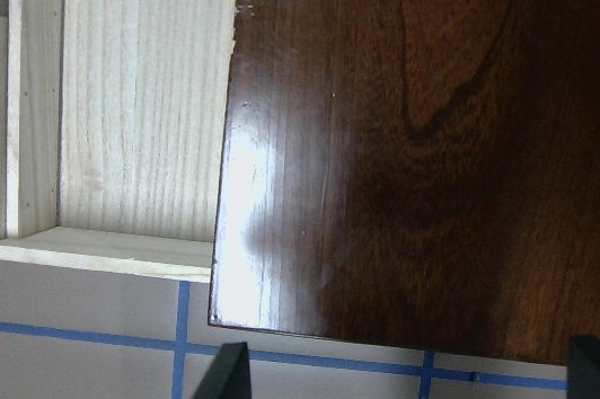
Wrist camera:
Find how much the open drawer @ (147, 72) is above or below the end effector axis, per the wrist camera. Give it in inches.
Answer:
In the eye-in-hand camera, the up/down gap between the gripper's aim and the open drawer @ (147, 72) is 4.0in up.
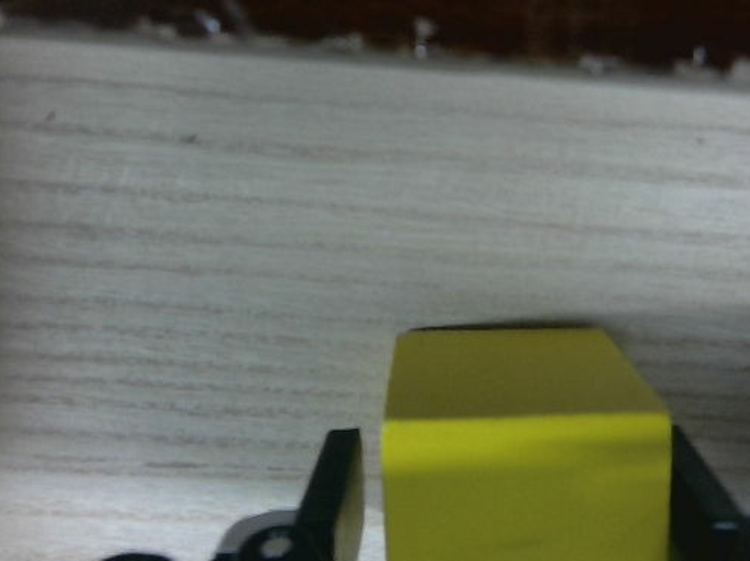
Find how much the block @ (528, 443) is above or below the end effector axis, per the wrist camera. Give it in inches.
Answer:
In the eye-in-hand camera, the up/down gap between the gripper's aim and the block @ (528, 443) is 1.1in up.
